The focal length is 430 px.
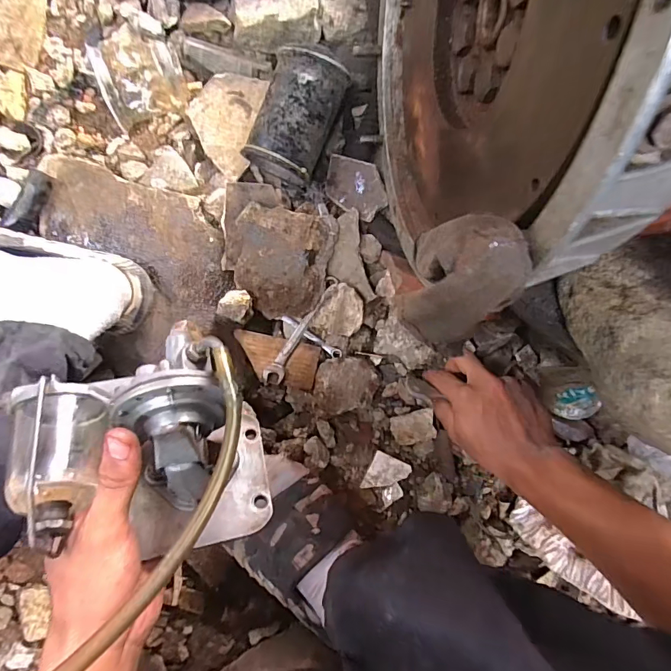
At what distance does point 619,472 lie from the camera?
1.559 feet

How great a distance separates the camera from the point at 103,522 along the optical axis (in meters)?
0.24

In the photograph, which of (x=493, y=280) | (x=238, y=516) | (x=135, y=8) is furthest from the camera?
(x=135, y=8)

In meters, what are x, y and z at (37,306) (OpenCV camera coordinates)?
(-0.269, -0.026, 0.391)

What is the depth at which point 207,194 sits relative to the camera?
503 millimetres

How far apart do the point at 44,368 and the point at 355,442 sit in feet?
1.06

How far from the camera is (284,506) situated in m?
0.44

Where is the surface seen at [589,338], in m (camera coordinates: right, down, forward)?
(0.231, 0.002, 0.394)

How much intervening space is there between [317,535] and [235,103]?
0.48m

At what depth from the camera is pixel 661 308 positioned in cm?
36.2

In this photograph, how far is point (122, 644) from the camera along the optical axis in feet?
0.83

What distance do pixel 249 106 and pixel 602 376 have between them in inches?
18.29

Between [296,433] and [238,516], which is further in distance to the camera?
[296,433]

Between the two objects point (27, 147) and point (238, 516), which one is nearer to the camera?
point (238, 516)

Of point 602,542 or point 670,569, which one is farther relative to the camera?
point 602,542

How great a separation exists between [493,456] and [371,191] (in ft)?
1.01

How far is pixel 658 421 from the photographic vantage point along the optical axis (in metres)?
0.35

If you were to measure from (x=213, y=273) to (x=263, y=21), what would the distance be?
0.909ft

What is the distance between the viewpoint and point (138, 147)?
50.5cm

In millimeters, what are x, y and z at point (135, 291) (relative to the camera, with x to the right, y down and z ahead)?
(-205, -45, 445)

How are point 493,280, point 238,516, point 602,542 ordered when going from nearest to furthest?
point 493,280 → point 238,516 → point 602,542

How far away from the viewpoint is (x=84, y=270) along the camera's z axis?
0.42 meters

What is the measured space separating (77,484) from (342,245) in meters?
0.35
